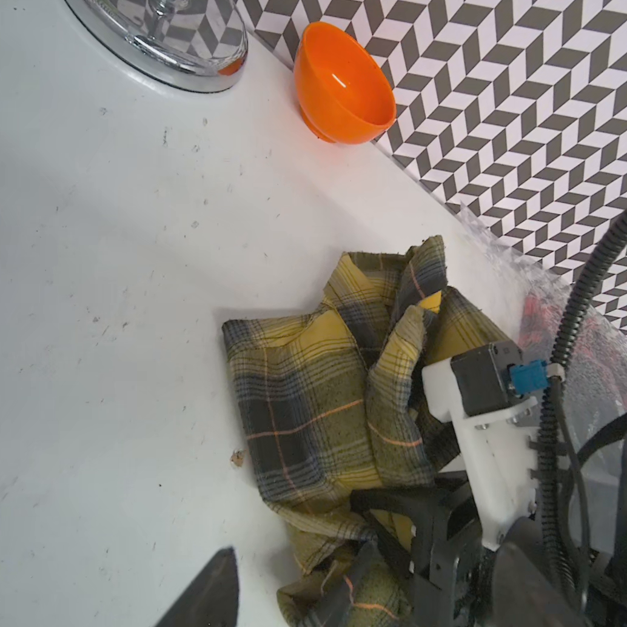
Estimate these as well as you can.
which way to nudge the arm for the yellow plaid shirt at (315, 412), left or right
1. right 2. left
2.
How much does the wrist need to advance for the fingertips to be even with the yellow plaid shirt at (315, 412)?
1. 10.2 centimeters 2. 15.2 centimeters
2.
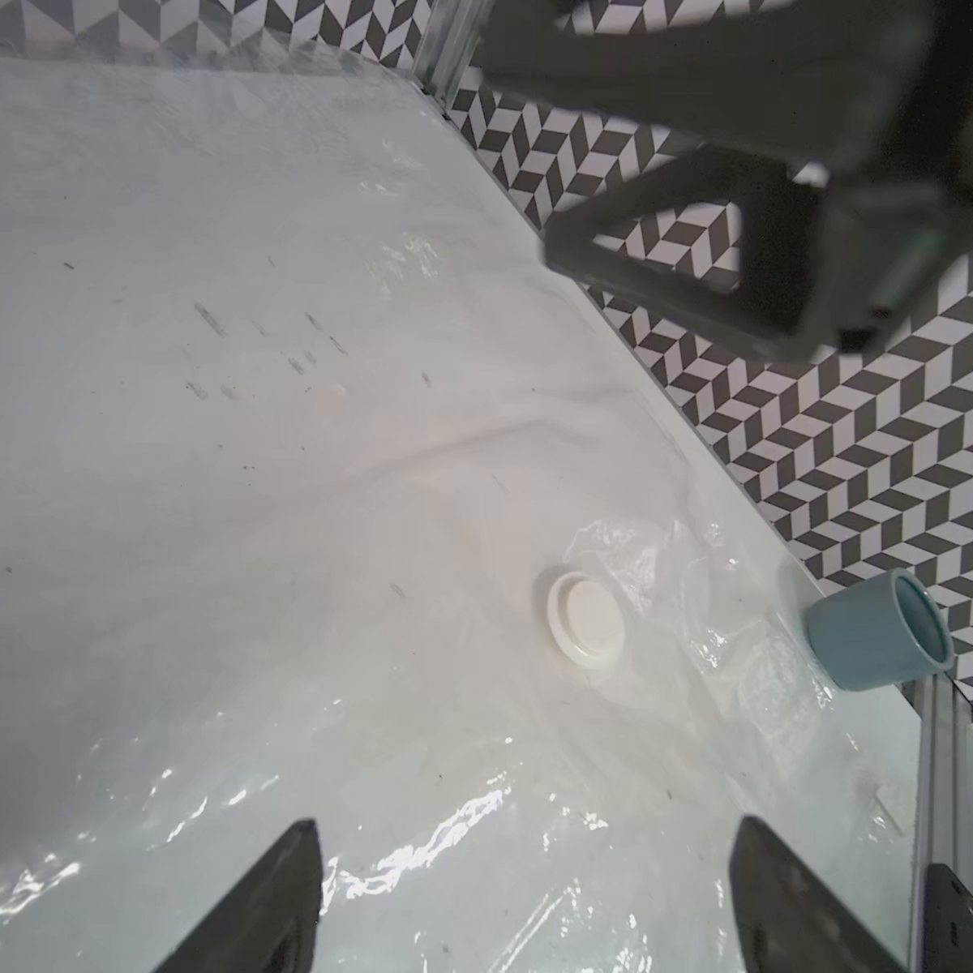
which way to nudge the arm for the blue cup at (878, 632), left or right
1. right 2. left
1.
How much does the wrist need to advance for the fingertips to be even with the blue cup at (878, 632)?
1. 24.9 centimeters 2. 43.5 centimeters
1.
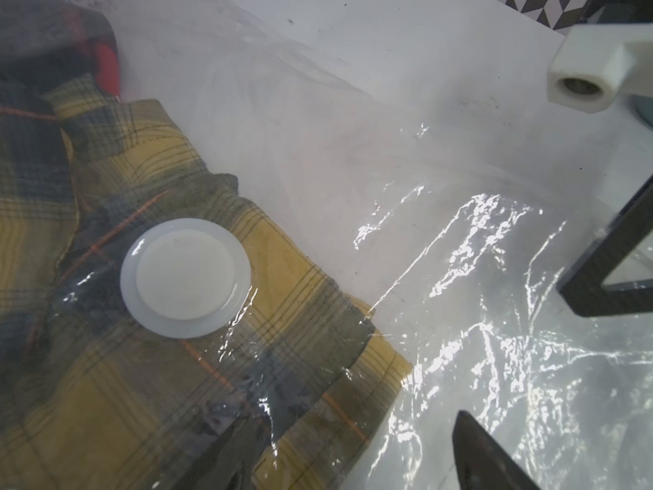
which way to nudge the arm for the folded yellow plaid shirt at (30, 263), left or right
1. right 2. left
2.
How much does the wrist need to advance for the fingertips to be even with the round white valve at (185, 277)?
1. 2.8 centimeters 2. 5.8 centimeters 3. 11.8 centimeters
2.
